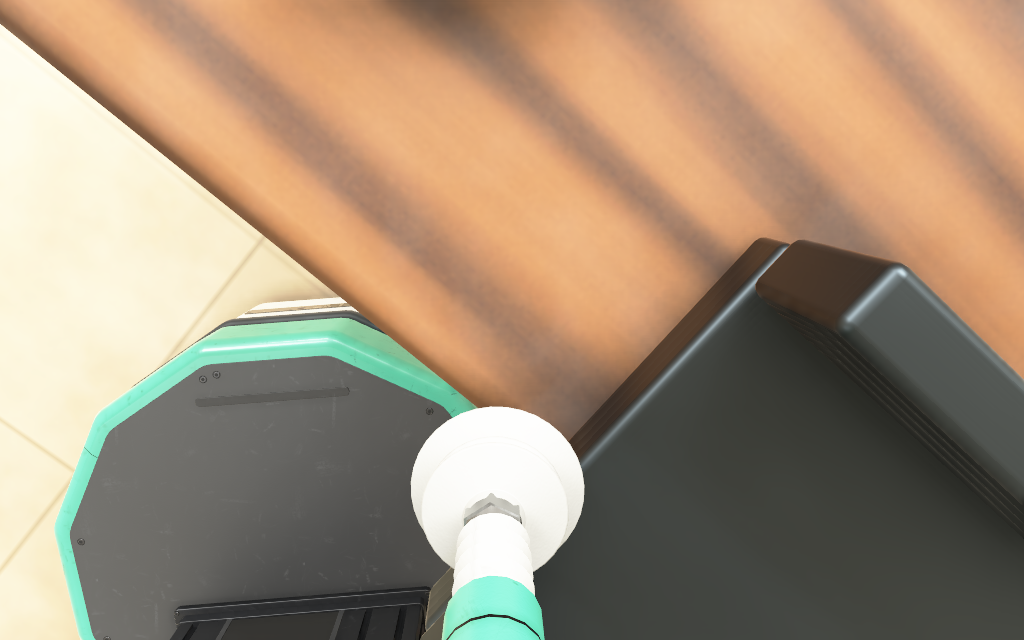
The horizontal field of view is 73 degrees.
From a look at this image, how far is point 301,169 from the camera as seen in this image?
7.03 inches

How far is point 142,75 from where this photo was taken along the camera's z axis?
173 mm

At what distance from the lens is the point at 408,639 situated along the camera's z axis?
2.382 ft

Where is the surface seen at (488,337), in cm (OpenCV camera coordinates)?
(-0.6, 0.5, 19.0)

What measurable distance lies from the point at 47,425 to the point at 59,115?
0.440 metres

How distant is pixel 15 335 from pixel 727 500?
109.6 centimetres

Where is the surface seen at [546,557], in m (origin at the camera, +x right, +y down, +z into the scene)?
(0.008, 0.057, 0.167)

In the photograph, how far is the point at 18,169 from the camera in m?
0.926

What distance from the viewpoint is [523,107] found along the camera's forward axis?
0.580 ft

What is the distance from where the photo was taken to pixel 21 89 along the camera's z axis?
0.904 m

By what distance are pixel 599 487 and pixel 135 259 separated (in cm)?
95.6

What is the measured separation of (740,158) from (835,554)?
0.355 ft

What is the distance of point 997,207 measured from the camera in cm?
18.6

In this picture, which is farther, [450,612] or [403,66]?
[403,66]

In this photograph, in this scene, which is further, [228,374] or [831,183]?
[228,374]

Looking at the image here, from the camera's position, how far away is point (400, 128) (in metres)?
0.177

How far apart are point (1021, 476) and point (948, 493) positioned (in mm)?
55

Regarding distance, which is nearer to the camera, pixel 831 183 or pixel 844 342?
pixel 844 342

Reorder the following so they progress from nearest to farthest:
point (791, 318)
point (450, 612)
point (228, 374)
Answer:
point (450, 612) → point (791, 318) → point (228, 374)

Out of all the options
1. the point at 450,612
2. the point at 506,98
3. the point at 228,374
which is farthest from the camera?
the point at 228,374

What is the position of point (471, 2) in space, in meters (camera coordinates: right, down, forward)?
(-0.010, -0.078, 0.171)

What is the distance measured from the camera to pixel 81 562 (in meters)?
0.780

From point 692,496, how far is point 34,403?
110.1cm
